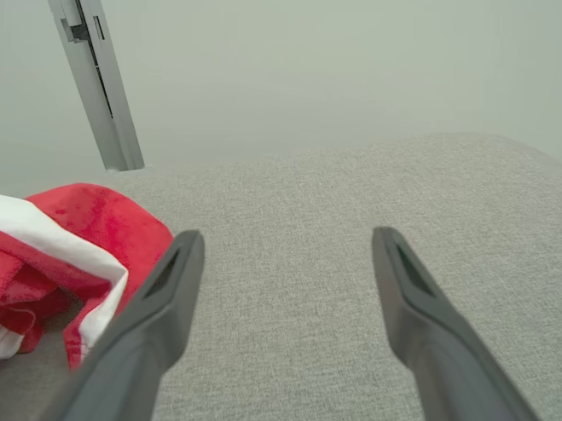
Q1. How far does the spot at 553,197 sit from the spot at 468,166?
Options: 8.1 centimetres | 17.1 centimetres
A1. 8.1 centimetres

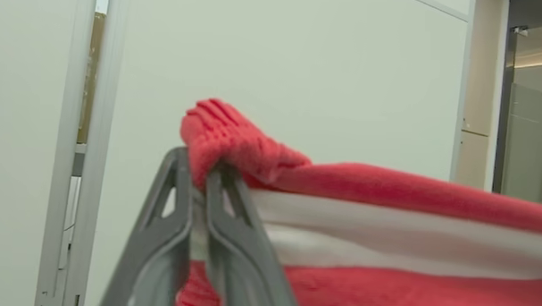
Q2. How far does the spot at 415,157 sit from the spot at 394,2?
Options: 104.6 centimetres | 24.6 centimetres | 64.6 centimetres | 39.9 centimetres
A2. 39.9 centimetres

